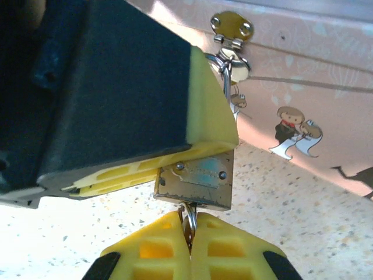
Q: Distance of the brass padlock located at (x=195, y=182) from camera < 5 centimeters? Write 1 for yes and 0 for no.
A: 0
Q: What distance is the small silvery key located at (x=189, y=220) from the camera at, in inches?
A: 3.3 inches
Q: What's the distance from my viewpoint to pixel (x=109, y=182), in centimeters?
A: 8.3 centimeters
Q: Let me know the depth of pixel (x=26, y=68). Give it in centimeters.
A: 5.5 centimeters
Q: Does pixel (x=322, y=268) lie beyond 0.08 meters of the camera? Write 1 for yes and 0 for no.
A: 1
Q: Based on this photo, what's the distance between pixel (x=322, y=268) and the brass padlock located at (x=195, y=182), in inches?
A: 4.7 inches
